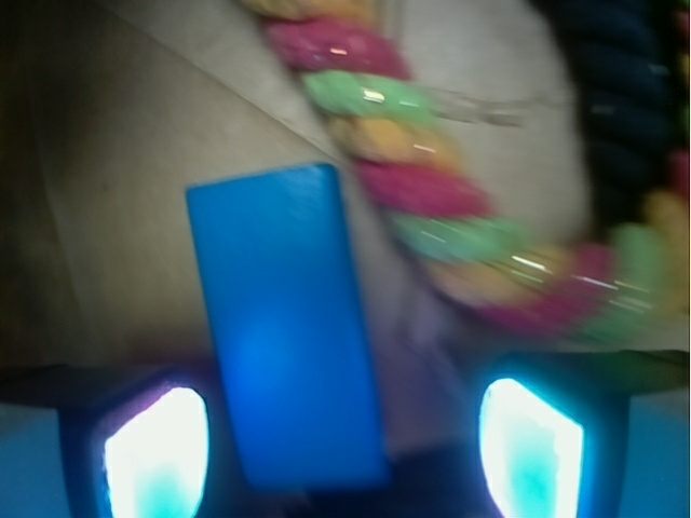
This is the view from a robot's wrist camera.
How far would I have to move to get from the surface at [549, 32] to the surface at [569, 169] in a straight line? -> 3.2 centimeters
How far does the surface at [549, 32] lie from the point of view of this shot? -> 7.6 centimeters
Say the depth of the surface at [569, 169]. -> 8.0 centimeters
